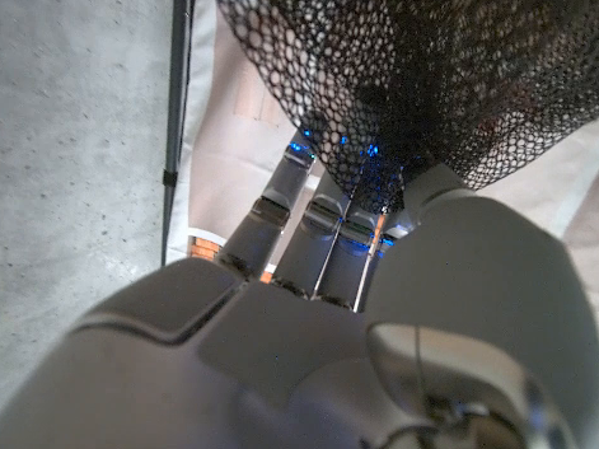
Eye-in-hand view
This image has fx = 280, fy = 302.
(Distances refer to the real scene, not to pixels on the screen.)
The distance separating pixel column 75, row 157 and pixel column 20, row 331 is roughly 295 mm.
The range from the camera to pixel column 17, row 316 is 547 mm.
From where the picture was taken, pixel column 75, row 157 is about 526 mm away.
The Euclidean distance from pixel column 122, row 257 to pixel column 64, row 31 measures 399 mm.
Pixel column 52, row 237 has a depth from the camera of 546 mm.
From the camera's viewpoint, the farther of pixel column 64, row 31 and pixel column 122, row 257 is pixel column 122, row 257.
In this image, the depth of pixel column 199, row 169 is roughly 516 mm.
